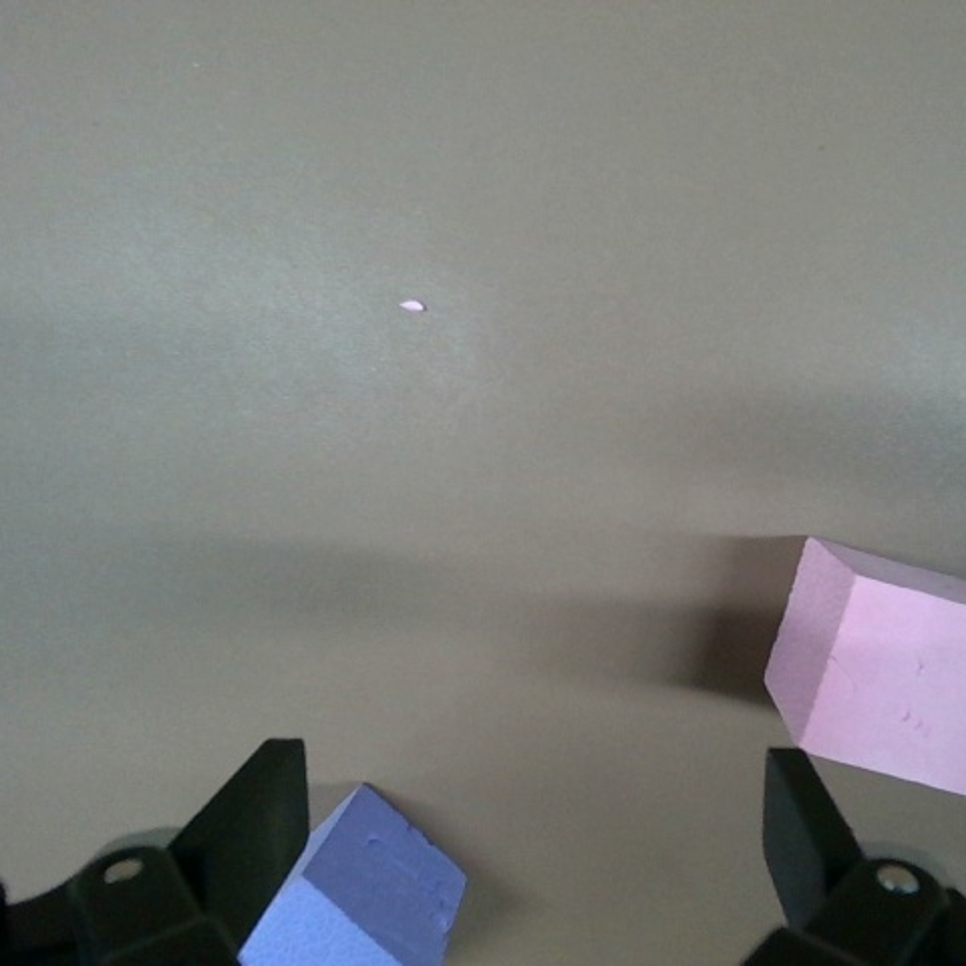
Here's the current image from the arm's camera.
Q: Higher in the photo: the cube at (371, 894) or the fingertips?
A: the fingertips
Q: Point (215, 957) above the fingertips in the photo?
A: no
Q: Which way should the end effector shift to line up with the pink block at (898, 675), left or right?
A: right
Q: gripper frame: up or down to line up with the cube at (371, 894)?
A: down
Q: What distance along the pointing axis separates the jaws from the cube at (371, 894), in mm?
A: 97 millimetres
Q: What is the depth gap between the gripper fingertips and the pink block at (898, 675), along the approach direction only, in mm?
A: 76 millimetres
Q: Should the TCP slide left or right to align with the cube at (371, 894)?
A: left
